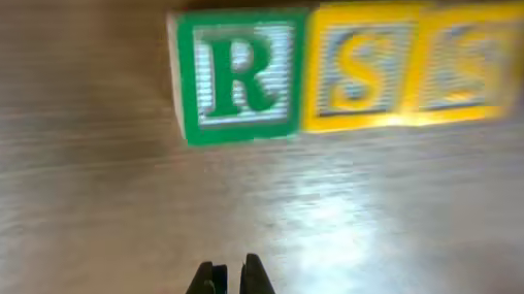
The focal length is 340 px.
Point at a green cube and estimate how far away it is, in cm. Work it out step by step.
Pixel: (235, 47)
Edge pixels: (237, 11), (241, 140)
Apparent span = √((241 − 237)² + (140 − 11)²) = 129 px
Physical span ≈ 3.2 cm
Depth = focal length × physical span ÷ apparent span = 340 × 3.2 ÷ 129 = 8.4 cm
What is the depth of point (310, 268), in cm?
15.6
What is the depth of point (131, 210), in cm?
12.6
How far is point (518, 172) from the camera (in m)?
0.158
